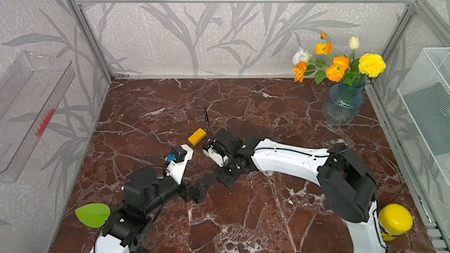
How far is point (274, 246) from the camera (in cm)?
79.9
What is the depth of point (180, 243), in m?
0.808
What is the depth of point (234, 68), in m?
1.243
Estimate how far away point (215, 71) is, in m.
1.255
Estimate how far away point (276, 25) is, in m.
1.082
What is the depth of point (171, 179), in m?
0.683
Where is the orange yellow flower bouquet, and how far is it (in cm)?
(352, 69), 88.4 cm
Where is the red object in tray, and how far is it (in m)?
(42, 128), 0.674 m
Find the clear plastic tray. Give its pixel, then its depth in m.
(20, 101), 0.760 m
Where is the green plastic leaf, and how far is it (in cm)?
(86, 213), 85.0 cm
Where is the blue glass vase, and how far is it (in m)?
(344, 103), 0.990 m
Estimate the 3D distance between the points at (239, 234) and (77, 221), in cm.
48.9
